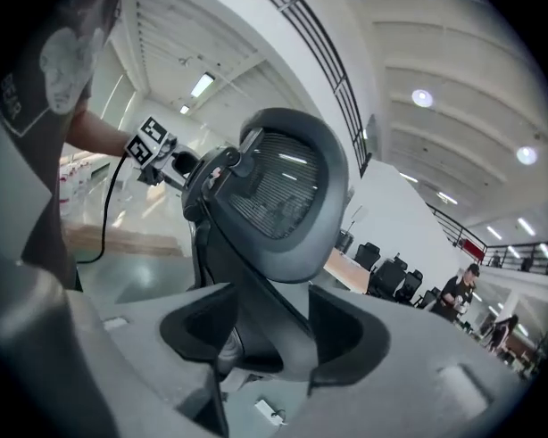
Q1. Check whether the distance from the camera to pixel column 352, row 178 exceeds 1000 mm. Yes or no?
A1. Yes

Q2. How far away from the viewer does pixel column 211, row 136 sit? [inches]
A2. 194.1

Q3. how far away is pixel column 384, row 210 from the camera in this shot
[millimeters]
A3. 3202

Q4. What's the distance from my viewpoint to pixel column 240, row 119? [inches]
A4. 124.7

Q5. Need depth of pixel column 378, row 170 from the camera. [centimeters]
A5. 342.4

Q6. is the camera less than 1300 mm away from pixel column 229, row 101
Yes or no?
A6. No

